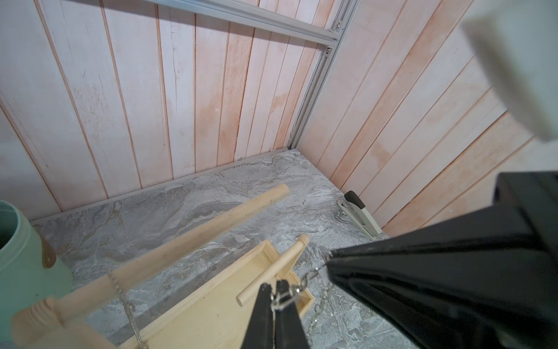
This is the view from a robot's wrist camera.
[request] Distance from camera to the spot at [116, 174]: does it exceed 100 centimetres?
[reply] no
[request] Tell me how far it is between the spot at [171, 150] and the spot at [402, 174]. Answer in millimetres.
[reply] It's about 646 millimetres.
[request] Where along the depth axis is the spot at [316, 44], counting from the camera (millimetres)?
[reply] Roughly 580 millimetres from the viewpoint.
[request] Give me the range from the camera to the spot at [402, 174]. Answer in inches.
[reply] Its depth is about 23.0 inches.
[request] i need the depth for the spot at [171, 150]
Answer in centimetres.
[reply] 47.2 centimetres, roughly.
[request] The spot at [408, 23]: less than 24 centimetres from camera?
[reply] no
